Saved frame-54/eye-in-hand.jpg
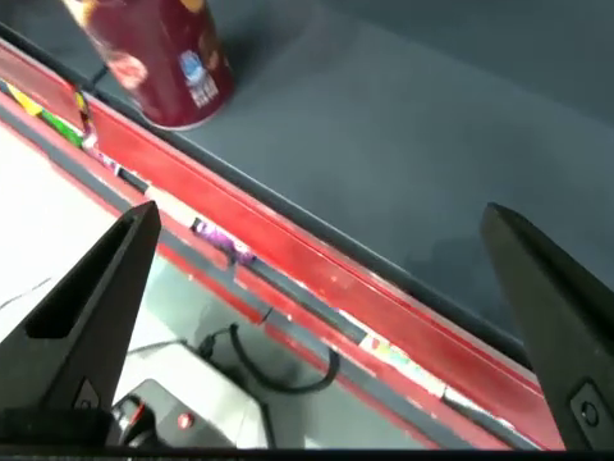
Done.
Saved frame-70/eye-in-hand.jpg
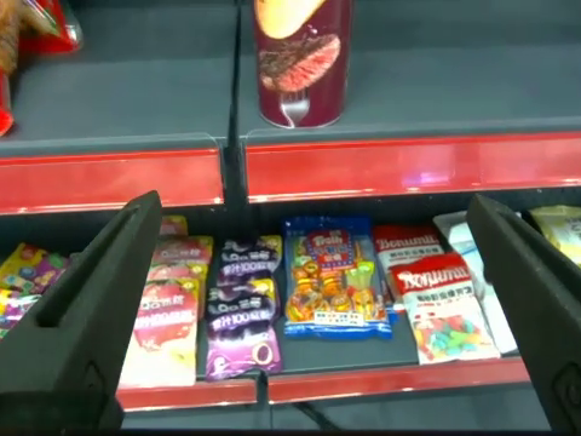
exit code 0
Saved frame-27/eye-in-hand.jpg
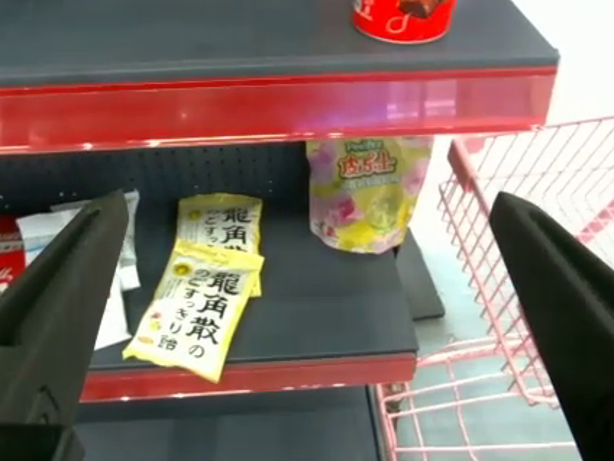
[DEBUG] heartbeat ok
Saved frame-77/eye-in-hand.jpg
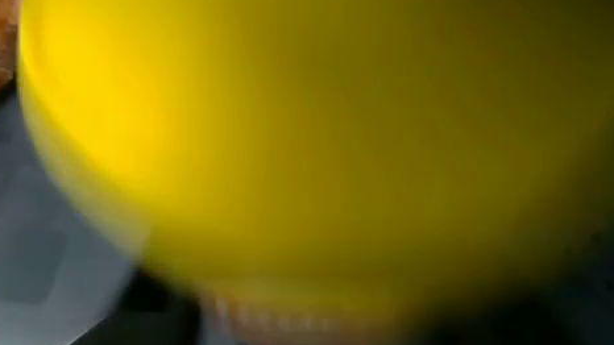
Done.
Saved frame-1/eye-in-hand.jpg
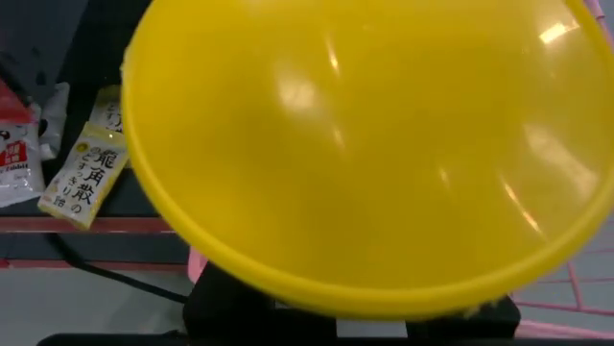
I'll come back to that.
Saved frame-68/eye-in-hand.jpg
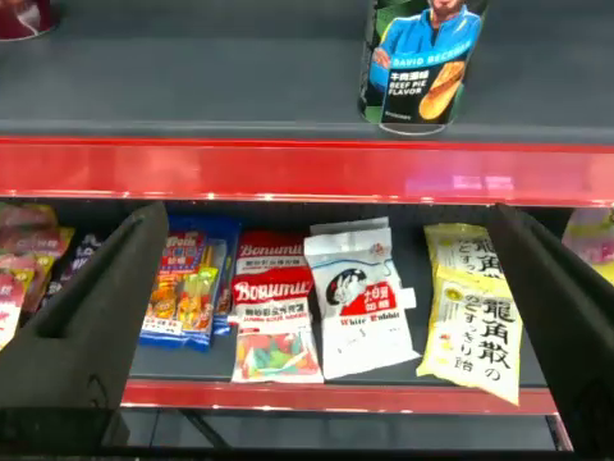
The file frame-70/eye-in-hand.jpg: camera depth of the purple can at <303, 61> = 252mm.
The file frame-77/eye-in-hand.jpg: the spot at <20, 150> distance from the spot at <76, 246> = 88mm.
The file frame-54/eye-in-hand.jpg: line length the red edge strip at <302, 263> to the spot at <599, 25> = 230mm.
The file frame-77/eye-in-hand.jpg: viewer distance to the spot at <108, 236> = 253mm.
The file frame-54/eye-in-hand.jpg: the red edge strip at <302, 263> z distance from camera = 239mm.
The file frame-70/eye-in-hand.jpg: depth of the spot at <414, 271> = 653mm.
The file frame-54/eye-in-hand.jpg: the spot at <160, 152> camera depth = 261mm.
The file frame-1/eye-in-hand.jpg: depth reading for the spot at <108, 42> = 603mm.
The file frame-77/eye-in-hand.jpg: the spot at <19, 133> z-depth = 288mm.
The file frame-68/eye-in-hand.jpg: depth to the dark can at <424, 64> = 236mm.
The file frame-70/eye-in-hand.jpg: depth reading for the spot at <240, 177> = 288mm.
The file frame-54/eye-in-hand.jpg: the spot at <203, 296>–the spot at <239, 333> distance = 137mm.
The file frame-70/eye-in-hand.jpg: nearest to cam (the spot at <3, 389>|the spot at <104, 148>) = The spot at <3, 389>.
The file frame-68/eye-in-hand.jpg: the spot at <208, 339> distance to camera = 597mm.
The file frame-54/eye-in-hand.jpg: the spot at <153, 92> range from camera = 229mm.
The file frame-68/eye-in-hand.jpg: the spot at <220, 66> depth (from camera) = 336mm.
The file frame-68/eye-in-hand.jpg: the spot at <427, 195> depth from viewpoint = 280mm.
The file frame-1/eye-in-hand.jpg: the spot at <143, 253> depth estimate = 966mm.
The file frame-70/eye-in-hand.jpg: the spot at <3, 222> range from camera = 715mm.
